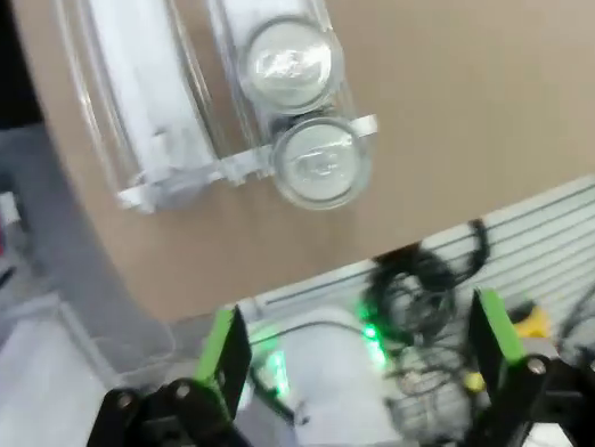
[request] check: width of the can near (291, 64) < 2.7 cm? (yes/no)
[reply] no
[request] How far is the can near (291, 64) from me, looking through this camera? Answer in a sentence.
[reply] The can near (291, 64) has a depth from the camera of 206 mm.
